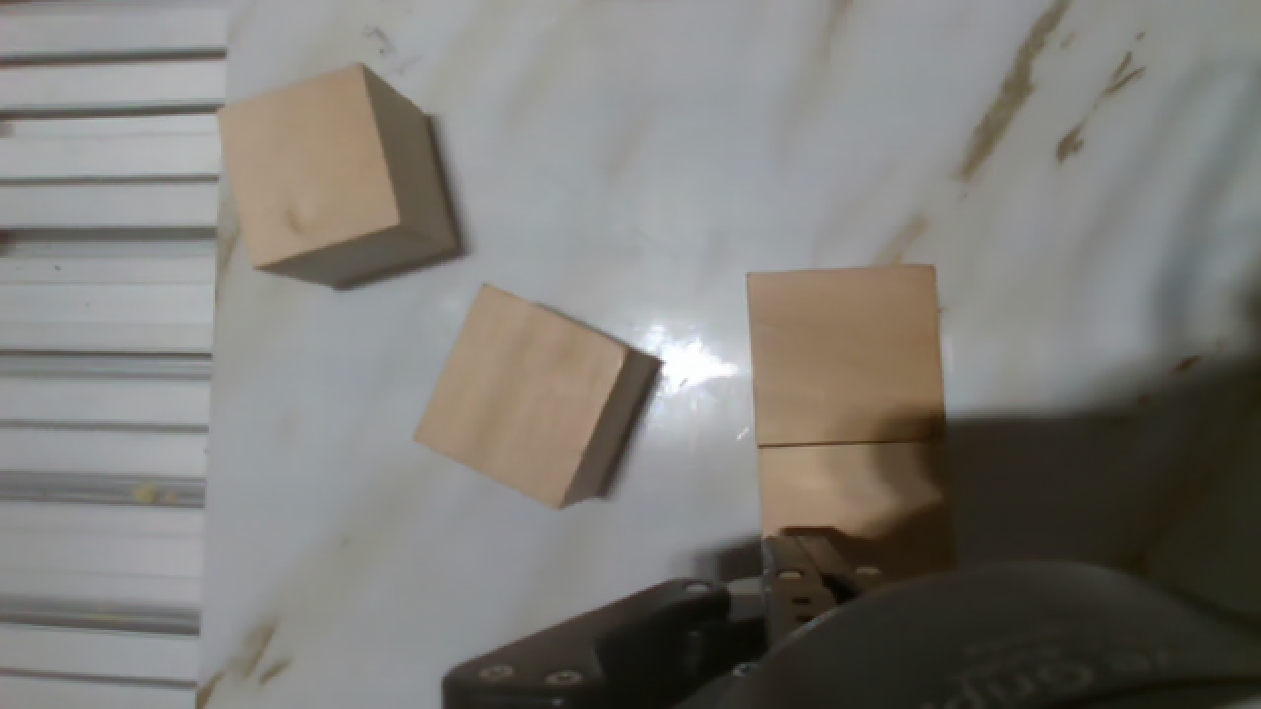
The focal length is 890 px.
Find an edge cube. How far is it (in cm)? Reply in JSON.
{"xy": [324, 176], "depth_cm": 26.2}
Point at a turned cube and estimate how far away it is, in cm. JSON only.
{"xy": [532, 394], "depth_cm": 25.2}
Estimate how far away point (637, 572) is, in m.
0.293
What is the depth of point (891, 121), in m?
0.290
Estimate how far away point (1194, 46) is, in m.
0.277
